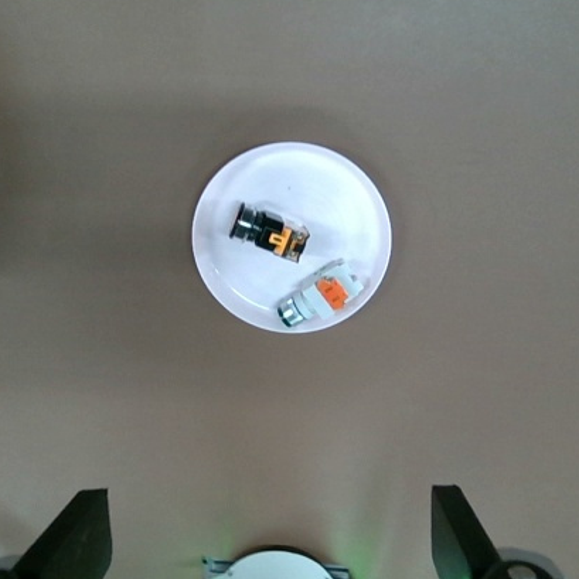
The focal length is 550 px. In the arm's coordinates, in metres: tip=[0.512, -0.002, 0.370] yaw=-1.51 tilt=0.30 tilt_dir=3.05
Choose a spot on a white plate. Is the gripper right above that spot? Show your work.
White plate: pixel (297, 181)
Spot straight below the gripper: (308, 202)
Gap right in the picture ≈ -0.009 m
Gap up in the picture ≈ 0.020 m
Picture right, in the arm's axes = (cos(yaw), sin(yaw)) = (cos(-1.51), sin(-1.51)) = (0.061, -0.998)
Picture up, in the arm's axes = (-sin(yaw), cos(yaw)) = (0.998, 0.061)
Move = gap right × picture right + gap up × picture up = -0.009 × (0.061, -0.998) + 0.020 × (0.998, 0.061) = (0.019, 0.010) m
Goal = tip + move = (0.512, -0.002) + (0.019, 0.010) = (0.531, 0.008) m
Length of the move = √(0.019² + 0.010²) = 0.021 m
Lined up (within 0.02 m)? 0.021 ≥ 0.02, so no
